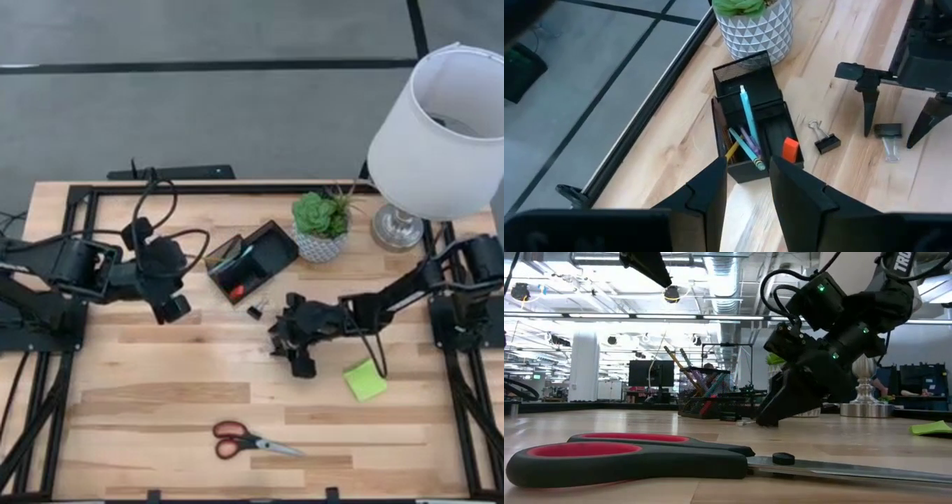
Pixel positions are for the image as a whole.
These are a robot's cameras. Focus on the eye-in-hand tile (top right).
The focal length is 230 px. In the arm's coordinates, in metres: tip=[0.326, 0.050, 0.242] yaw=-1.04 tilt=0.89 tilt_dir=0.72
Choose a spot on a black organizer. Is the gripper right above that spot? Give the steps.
Black organizer: at (782, 124)
Where the gripper would land: (777, 225)
Offset right in the picture ≈ 0.025 m
Offset up in the picture ≈ 0.152 m
Picture right, in the arm's axes = (cos(yaw), sin(yaw)) = (cos(-1.04), sin(-1.04)) = (0.506, -0.862)
Picture up, in the arm's axes = (-sin(yaw), cos(yaw)) = (0.862, 0.506)
Move = offset right × picture right + offset up × picture up = 0.025 × (0.506, -0.862) + 0.152 × (0.862, 0.506) = (0.144, 0.055) m
New position = tip + move = (0.326, 0.050) + (0.144, 0.055) = (0.470, 0.105) m
Length of the move = √(0.144² + 0.055²) = 0.154 m
Lined up (within 0.02 m)? 0.154 ≥ 0.02, so no
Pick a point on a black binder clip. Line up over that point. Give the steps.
Black binder clip: at (888, 131)
Where the gripper would land: (777, 225)
Offset right in the picture ≈ 0.175 m
Offset up in the picture ≈ 0.120 m
Picture right, in the arm's axes = (cos(yaw), sin(yaw)) = (cos(-1.04), sin(-1.04)) = (0.506, -0.862)
Picture up, in the arm's axes = (-sin(yaw), cos(yaw)) = (0.862, 0.506)
Move = offset right × picture right + offset up × picture up = 0.175 × (0.506, -0.862) + 0.120 × (0.862, 0.506) = (0.192, -0.090) m
New position = tip + move = (0.326, 0.050) + (0.192, -0.090) = (0.518, -0.040) m
Length of the move = √(0.192² + (-0.090)²) = 0.212 m
Lined up before the move (within 0.02 m)? 0.212 ≥ 0.02, so no
